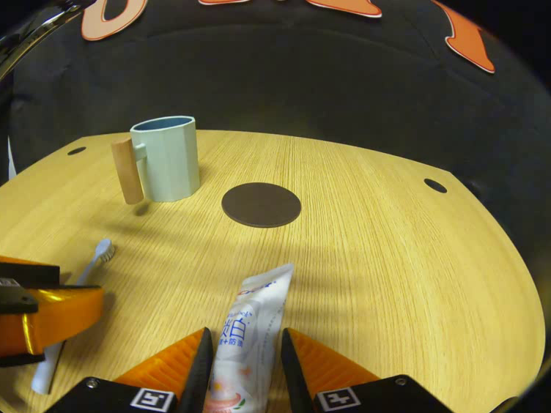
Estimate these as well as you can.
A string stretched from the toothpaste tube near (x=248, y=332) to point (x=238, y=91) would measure forty-nine centimetres.
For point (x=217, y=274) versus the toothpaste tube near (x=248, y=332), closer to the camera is the toothpaste tube near (x=248, y=332).
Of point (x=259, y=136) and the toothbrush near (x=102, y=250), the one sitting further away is point (x=259, y=136).
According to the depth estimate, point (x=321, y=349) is ten centimetres from the camera.
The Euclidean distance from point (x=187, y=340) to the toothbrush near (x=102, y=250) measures twelve centimetres.
